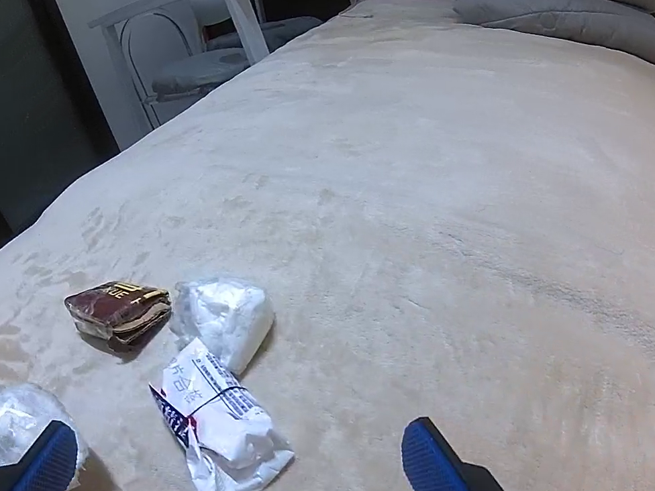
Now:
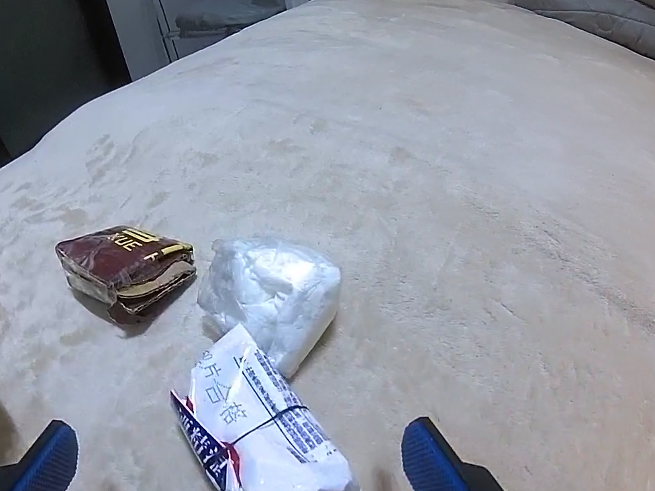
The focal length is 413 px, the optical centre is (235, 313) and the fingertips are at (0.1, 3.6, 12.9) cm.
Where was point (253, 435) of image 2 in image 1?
[205, 406]
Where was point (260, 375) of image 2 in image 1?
[210, 369]
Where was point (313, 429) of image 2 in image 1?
[246, 399]
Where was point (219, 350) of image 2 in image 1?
[182, 356]
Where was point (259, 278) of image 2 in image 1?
[206, 304]
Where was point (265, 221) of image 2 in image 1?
[222, 265]
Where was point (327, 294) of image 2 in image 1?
[256, 309]
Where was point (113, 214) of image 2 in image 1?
[107, 273]
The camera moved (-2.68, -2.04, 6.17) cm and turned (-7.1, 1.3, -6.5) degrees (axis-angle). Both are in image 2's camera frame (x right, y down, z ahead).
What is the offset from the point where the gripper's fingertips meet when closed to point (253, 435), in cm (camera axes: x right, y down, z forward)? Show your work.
In image 1: (205, 406)
Lens distortion: small
Corrected for the turn = (205, 406) rotated by (7.1, -1.3, 6.5) degrees = (189, 349)
Shift in y = 349 - 435 = -86 px
Pixels from centre = 349 - 313 = 36 px
Depth = (focal length * move down - pixels from centre * move ahead) / shift = (413 * (-2.04) - 36 * 6.17) / (-86) = (-842.52 - 222.12) / (-86) = -1064.64 / (-86) = 12.4 cm
Right of the camera = (x - centre x) * depth / focal length = (253 - 235) * 12.4 / 413 = 0.5 cm
Down from the camera = (y - centre y) * depth / focal length = (435 - 313) * 12.4 / 413 = 3.7 cm
From the fingertips = (right, down, depth) - fingertips = (0.5, 3.7, 12.4) - (0.1, 3.6, 12.9) = (0.4, 0.1, -0.5) cm
Between the fingers? yes
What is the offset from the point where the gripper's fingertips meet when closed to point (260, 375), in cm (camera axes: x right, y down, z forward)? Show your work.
In image 1: (210, 369)
Lens distortion: small
Corrected for the turn = (210, 369) rotated by (7.1, -1.3, 6.5) degrees = (198, 314)
Shift in x = 198 - 260 = -62 px
Pixels from centre = 198 - 235 = -37 px
Depth = (focal length * move right - pixels from centre * move ahead) / shift = (413 * (-2.68) - (-37) * 6.17) / (-62) = (-1106.84 - (-228.29)) / (-62) = -878.55 / (-62) = 14.2 cm
Right of the camera = (x - centre x) * depth / focal length = (260 - 235) * 14.2 / 413 = 0.9 cm
Down from the camera = (y - centre y) * depth / focal length = (375 - 313) * 14.2 / 413 = 2.1 cm
From the fingertips = (right, down, depth) - fingertips = (0.9, 2.1, 14.2) - (0.1, 3.6, 12.9) = (0.8, -1.5, 1.3) cm
Between the fingers? no
